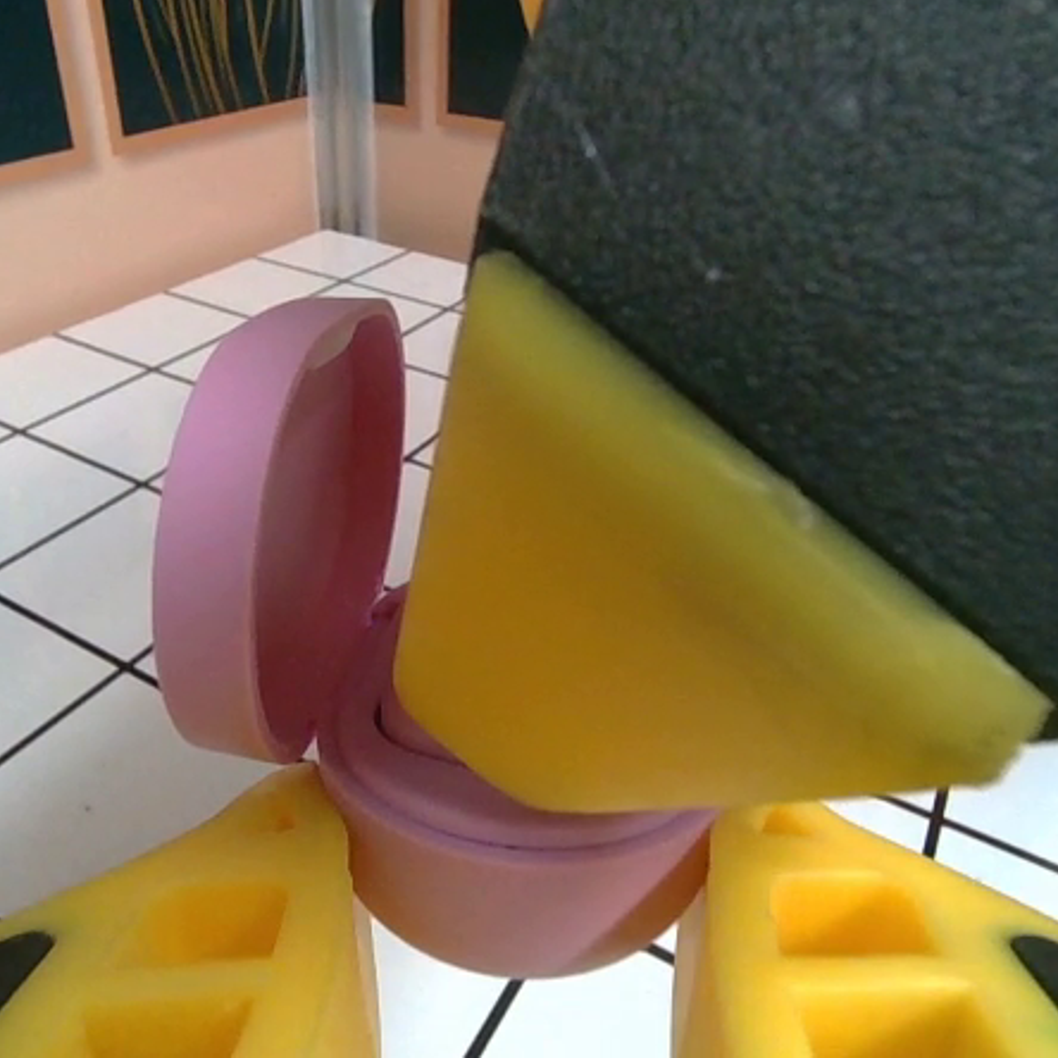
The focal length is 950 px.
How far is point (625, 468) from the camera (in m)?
0.042
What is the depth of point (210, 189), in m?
0.761
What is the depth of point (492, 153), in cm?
81.4
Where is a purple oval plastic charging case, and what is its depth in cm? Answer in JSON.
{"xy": [275, 623], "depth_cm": 9.6}
